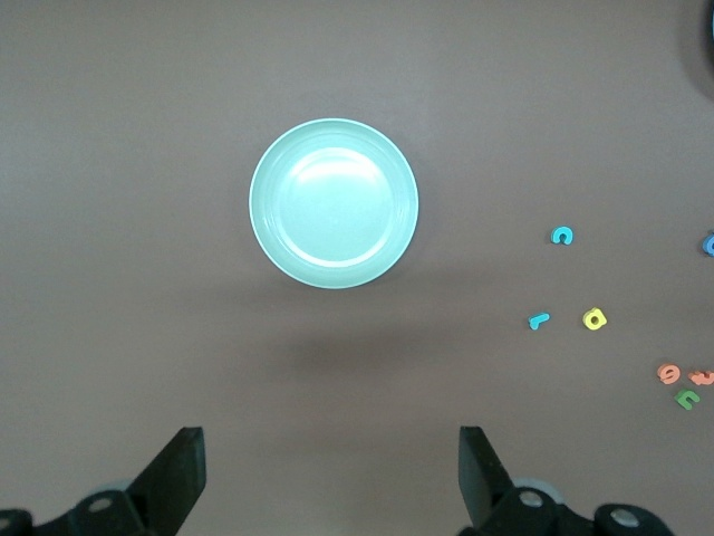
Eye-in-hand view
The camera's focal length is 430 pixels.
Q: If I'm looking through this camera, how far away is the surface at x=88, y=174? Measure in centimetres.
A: It's 52.1 centimetres away.
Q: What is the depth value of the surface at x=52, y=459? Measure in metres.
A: The depth is 0.589 metres.
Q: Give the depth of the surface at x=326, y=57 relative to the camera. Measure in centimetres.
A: 50.0 centimetres or so.
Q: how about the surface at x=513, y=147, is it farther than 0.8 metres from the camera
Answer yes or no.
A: no
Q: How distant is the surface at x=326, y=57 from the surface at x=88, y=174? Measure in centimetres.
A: The distance is about 32.0 centimetres.
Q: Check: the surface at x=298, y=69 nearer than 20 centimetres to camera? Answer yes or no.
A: no
